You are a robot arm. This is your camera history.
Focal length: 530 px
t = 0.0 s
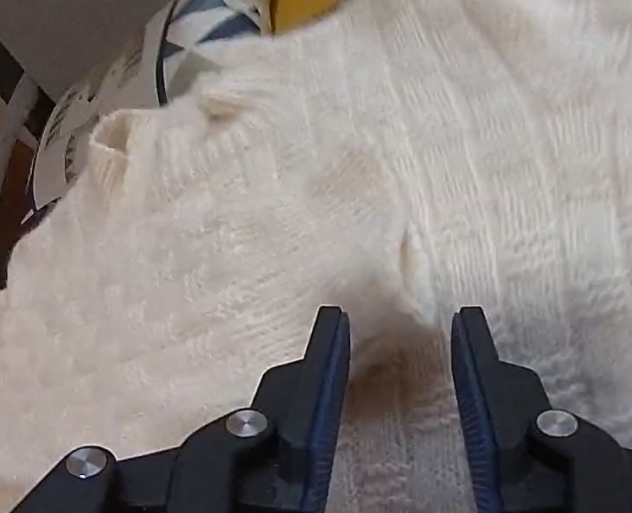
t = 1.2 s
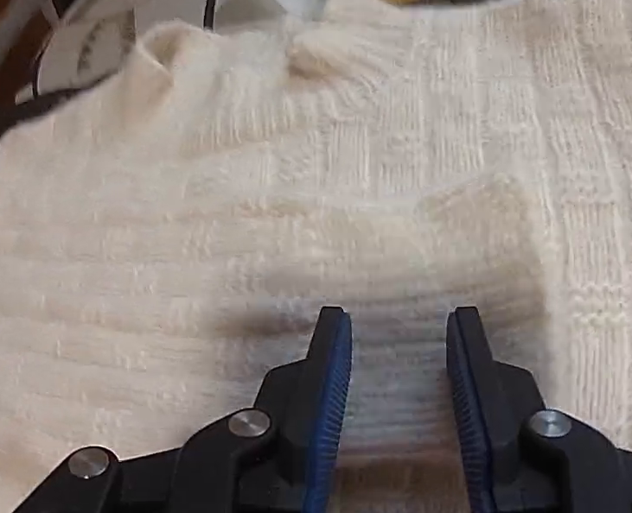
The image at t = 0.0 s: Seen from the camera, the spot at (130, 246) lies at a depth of 25.8 centimeters.
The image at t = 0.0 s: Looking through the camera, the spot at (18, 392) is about 26.8 centimeters away.
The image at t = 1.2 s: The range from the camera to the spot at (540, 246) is 12.9 centimeters.
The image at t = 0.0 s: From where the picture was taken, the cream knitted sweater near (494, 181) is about 14.9 centimeters away.
